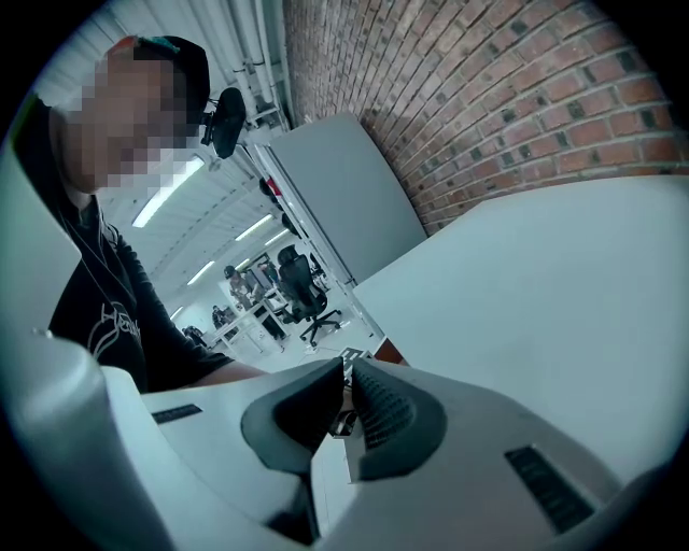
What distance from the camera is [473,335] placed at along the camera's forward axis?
152mm

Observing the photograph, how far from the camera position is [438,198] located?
72.3 centimetres

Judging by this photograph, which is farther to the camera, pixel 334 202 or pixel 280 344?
pixel 280 344

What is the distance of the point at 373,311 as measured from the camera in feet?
1.053

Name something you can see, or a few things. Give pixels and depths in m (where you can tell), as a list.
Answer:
- black office chair [304, 292]: 1.945 m
- red brick wall [517, 98]

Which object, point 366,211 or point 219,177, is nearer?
point 366,211

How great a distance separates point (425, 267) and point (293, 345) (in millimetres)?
2508

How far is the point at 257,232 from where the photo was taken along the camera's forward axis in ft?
11.514

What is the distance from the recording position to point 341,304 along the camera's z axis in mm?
2719

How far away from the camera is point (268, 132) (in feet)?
5.281

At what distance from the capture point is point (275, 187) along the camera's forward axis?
92.4cm

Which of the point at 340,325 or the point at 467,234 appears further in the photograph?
the point at 340,325

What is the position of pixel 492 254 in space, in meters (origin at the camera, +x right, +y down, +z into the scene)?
(0.265, -0.039, 0.236)

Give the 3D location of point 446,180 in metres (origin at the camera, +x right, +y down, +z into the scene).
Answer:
(0.453, -0.437, 0.611)

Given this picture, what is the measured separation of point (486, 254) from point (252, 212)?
426.1cm

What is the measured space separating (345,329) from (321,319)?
48.2cm

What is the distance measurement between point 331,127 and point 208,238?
416.4 cm

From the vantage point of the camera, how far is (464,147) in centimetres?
43.3
